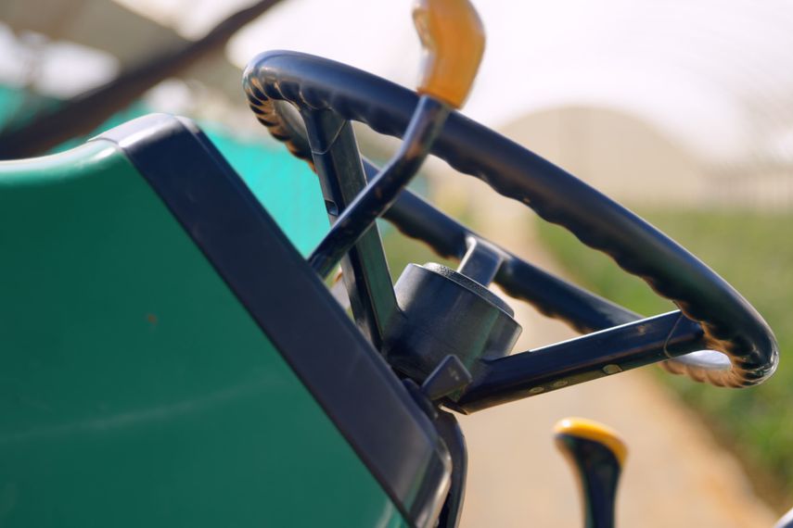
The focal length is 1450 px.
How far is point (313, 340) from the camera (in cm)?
83.1
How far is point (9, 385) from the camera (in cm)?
80.7
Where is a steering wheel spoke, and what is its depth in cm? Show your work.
Pixel: (338, 198)
Edge pixels: (322, 110), (382, 348)
Size in pixels = √((382 − 322)² + (348 − 110)²) = 245 px
Actual size ≈ 16.2 cm
Depth = focal length × actual size / size in pixels = 1450 × 16.2 / 245 = 95.9 cm
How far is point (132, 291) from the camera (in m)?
0.829
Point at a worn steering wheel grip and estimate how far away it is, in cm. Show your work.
Pixel: (532, 191)
Edge pixels: (260, 55), (776, 347)
Size in pixels = √((776 − 260)² + (347 − 55)²) = 593 px
Actual size ≈ 36.5 cm
Depth = focal length × actual size / size in pixels = 1450 × 36.5 / 593 = 89.2 cm
